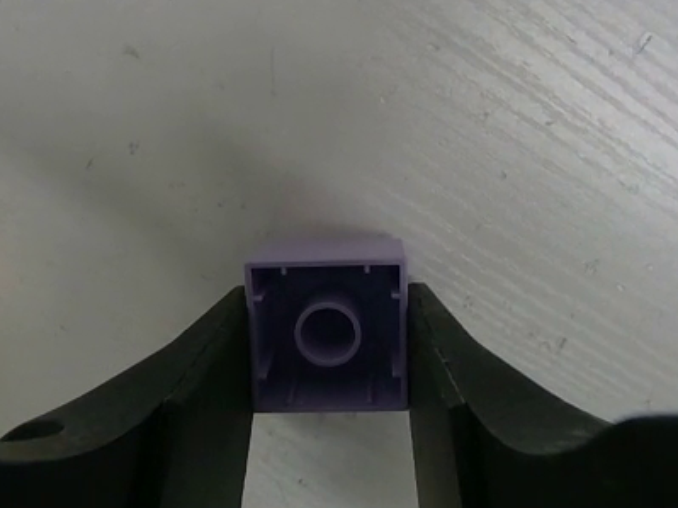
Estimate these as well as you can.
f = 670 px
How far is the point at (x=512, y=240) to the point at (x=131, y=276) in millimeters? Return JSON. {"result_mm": 87}
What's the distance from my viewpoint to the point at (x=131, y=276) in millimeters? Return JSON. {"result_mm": 157}
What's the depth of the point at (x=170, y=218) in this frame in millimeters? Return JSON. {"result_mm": 154}
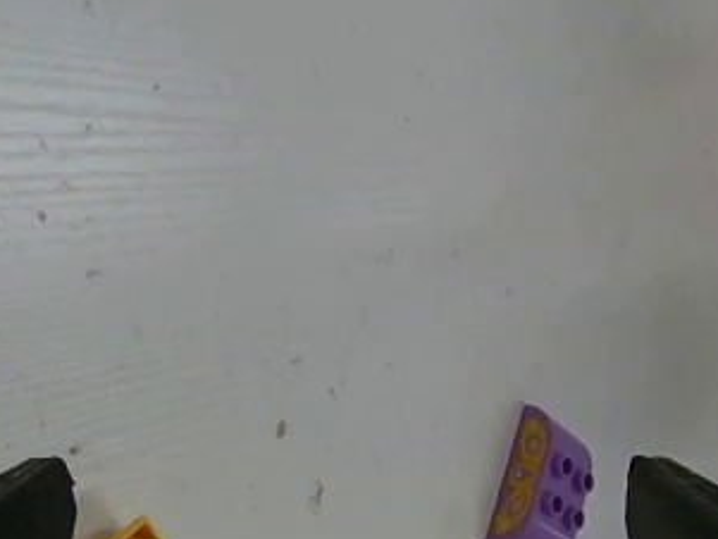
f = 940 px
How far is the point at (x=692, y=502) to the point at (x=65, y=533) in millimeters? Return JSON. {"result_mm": 97}
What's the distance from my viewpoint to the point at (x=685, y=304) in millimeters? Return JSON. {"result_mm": 484}
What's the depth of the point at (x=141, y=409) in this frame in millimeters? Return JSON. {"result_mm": 265}
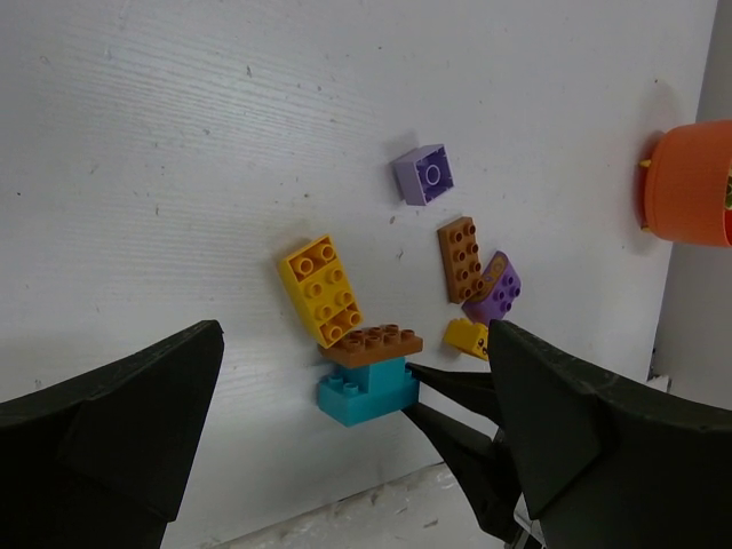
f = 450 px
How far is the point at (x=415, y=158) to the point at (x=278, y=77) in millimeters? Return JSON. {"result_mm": 100}
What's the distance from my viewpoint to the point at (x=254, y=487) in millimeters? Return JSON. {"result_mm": 280}
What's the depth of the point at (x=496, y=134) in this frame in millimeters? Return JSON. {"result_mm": 369}
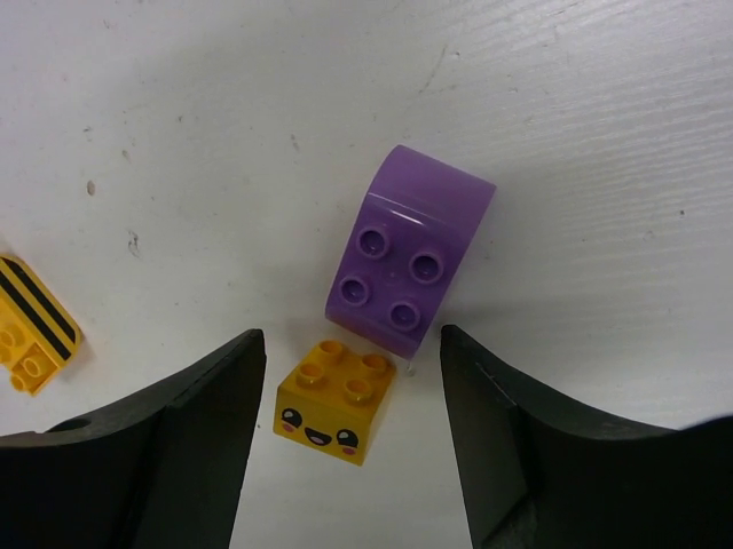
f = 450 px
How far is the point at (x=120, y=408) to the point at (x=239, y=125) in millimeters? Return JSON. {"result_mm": 99}
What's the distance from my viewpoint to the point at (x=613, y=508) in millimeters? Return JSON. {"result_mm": 51}
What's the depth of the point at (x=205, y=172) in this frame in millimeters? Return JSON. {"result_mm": 158}
